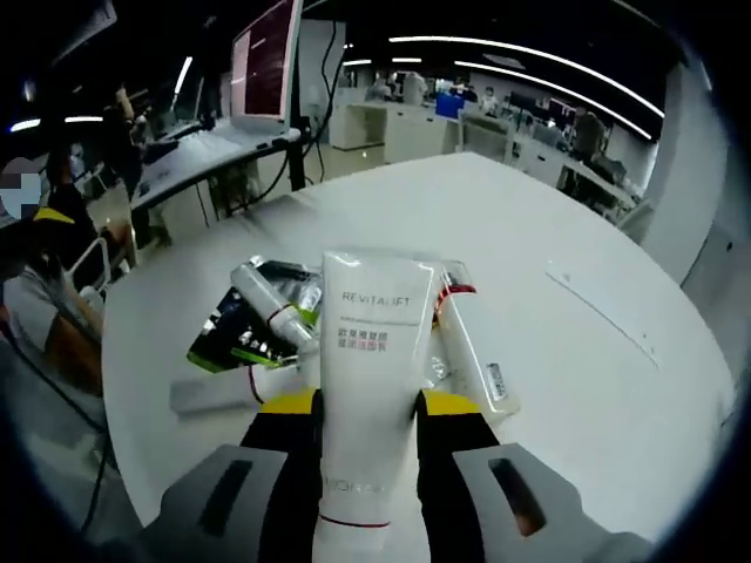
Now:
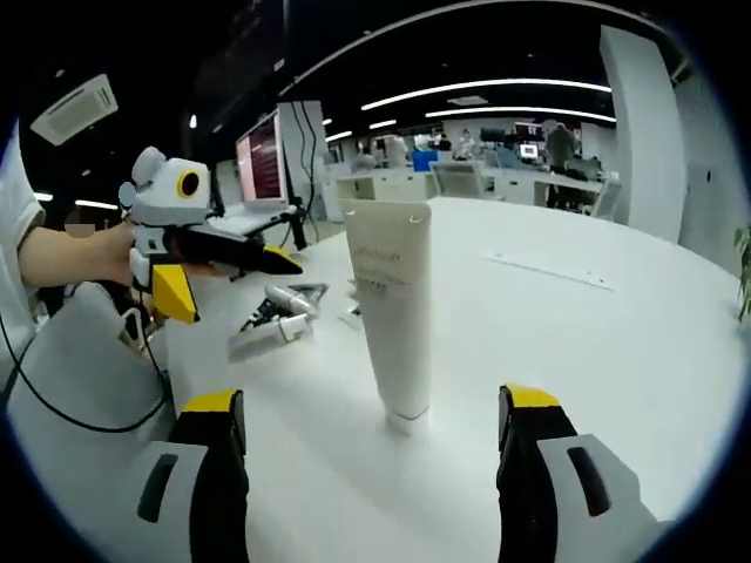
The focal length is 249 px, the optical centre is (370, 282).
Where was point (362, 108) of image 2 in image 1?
[389, 39]
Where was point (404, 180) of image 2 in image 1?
[423, 119]
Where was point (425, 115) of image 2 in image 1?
[454, 62]
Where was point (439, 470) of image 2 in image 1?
out of view
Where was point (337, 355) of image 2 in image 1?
hidden
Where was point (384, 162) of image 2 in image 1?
[398, 96]
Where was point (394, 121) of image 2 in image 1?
[420, 60]
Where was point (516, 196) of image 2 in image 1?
[540, 172]
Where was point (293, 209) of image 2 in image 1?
[296, 134]
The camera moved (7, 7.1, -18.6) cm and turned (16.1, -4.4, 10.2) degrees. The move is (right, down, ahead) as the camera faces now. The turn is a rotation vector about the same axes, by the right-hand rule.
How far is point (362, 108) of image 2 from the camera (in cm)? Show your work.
In image 1: (389, 39)
Lens distortion: too large to triangulate
Depth by eye ≈ 478.4 cm
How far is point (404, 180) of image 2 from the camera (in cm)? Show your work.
In image 1: (423, 119)
Lens distortion: too large to triangulate
Depth by eye ≈ 259.8 cm
